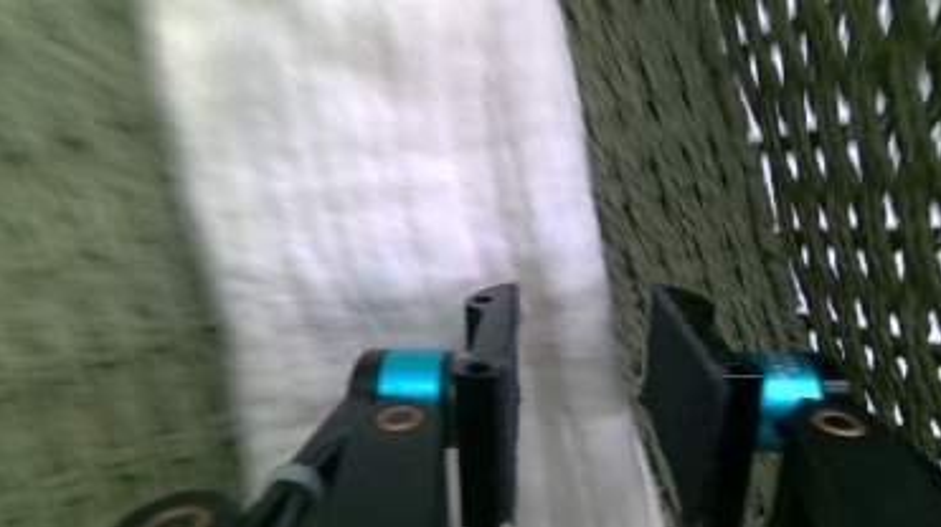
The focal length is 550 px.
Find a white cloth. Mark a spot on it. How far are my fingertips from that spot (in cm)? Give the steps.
Where the fingertips would meet: at (577, 340), depth ≈ 11.4 cm
White cloth: at (379, 127), depth ≈ 13.0 cm
Forward = object depth − fingertip depth = 13.0 − 11.4 = 1.6 cm
Right of the fingertips ≈ -4.5 cm
Down from the fingertips ≈ -4.9 cm
Distance = √(forward² + right² + down²) = √(1.6² + (-4.5)² + (-4.9)²) = 6.8 cm
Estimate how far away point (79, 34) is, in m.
0.109
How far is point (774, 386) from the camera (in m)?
0.077
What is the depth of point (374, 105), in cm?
12.9
